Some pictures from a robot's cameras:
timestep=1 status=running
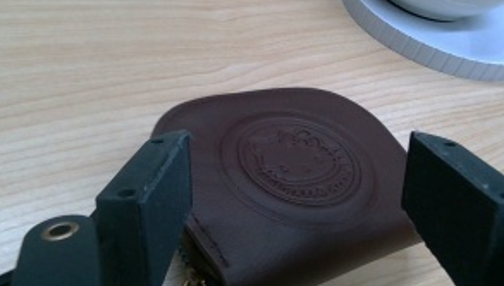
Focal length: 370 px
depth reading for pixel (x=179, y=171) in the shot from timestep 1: 9.1 cm
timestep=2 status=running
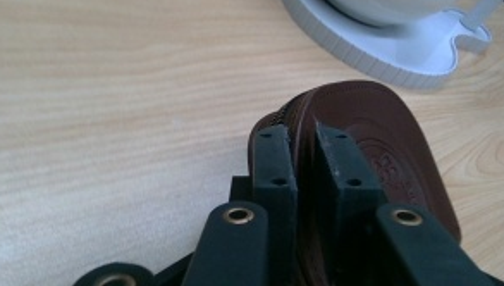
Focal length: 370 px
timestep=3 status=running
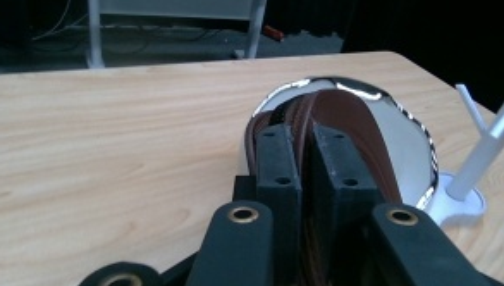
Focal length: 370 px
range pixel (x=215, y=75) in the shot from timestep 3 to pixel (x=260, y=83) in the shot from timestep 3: 5.9 cm
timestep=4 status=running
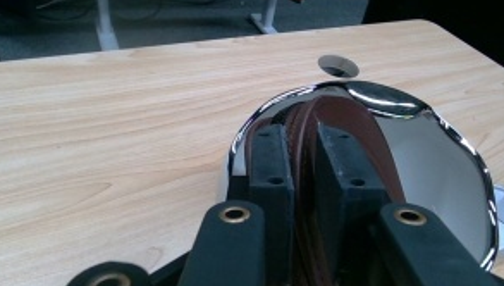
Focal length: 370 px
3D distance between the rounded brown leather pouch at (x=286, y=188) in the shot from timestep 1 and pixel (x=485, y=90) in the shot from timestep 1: 20.7 cm
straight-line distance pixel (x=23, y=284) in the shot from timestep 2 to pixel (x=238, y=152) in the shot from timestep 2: 9.9 cm
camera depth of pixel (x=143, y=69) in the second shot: 19.5 cm
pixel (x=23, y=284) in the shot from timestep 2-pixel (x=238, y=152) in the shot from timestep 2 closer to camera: pixel (x=23, y=284) in the shot from timestep 2
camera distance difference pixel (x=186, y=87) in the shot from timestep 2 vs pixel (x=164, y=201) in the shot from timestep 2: 4.5 cm
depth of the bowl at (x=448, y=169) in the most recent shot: 20.1 cm
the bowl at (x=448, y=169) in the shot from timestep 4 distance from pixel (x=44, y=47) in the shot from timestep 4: 163.8 cm
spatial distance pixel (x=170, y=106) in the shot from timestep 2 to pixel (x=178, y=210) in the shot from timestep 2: 5.8 cm
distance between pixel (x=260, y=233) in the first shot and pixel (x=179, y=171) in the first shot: 4.1 cm
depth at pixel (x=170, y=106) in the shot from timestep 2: 18.6 cm
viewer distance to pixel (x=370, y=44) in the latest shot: 49.1 cm
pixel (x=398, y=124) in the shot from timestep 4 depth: 21.3 cm
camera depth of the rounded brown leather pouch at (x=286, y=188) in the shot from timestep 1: 13.4 cm
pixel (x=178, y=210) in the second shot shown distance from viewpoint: 15.2 cm
